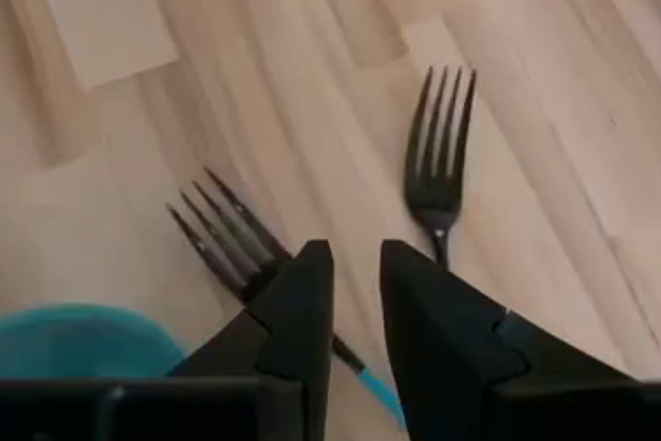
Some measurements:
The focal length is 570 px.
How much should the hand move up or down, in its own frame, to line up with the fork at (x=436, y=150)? down: 25 millimeters
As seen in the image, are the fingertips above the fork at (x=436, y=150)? no
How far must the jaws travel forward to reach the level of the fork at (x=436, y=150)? 135 millimeters
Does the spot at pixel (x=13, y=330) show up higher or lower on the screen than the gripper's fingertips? lower
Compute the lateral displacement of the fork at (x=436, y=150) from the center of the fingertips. right: 44 millimeters
